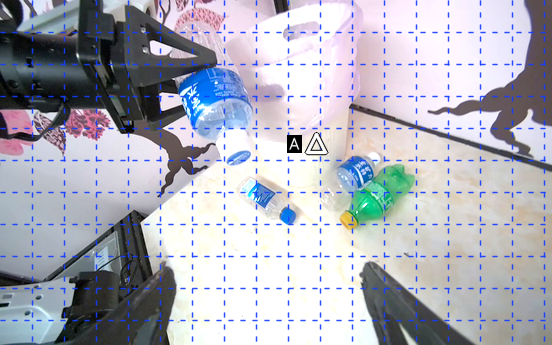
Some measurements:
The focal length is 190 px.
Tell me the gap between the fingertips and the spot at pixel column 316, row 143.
32 centimetres

